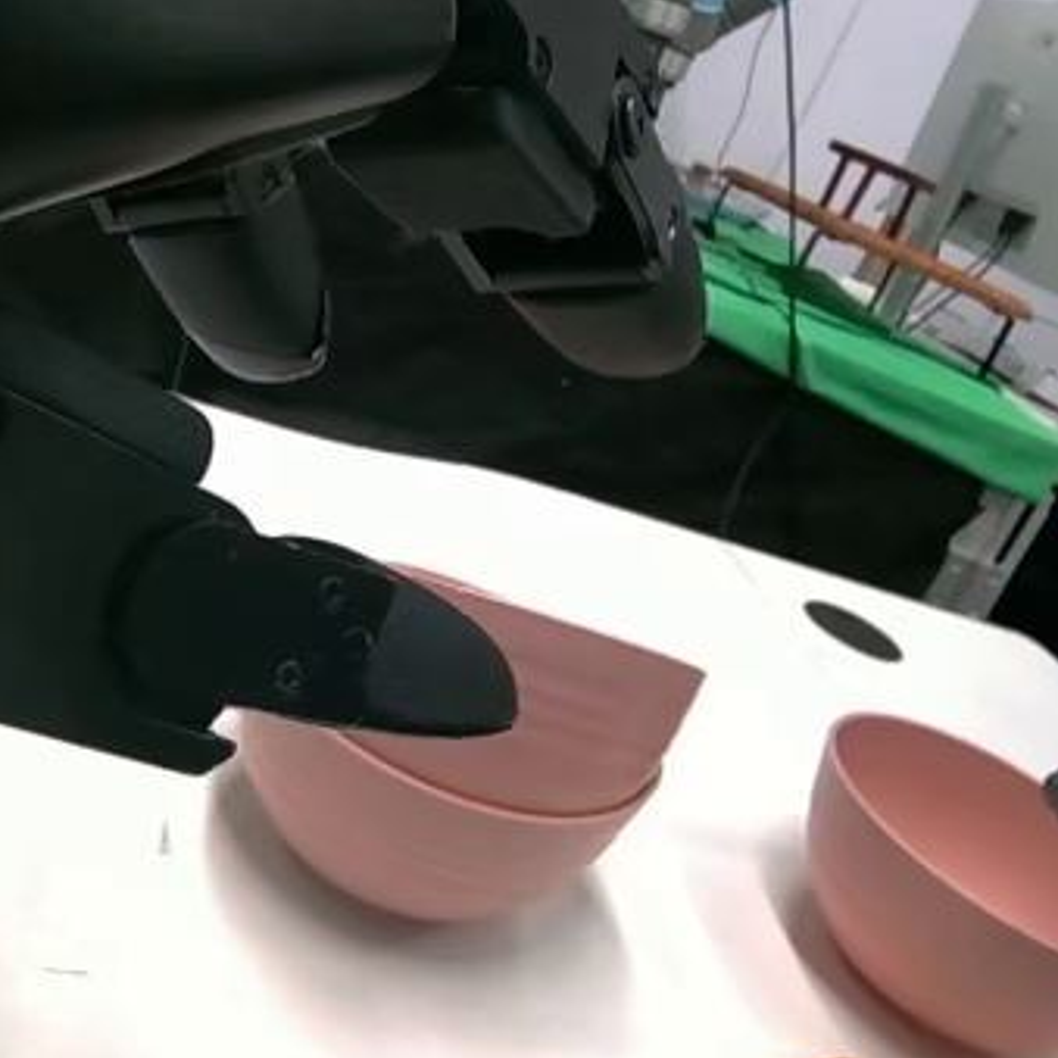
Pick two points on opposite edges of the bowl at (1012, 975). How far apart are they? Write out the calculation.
Real size ≈ 11.2 cm
Edge pixels: (894, 718), (1012, 1057)
Size in the image = √((1012 − 894)² + (1057 − 718)²) = 359 px
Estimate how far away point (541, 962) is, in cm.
32.3
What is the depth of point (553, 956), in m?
0.327
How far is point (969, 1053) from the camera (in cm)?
36.0
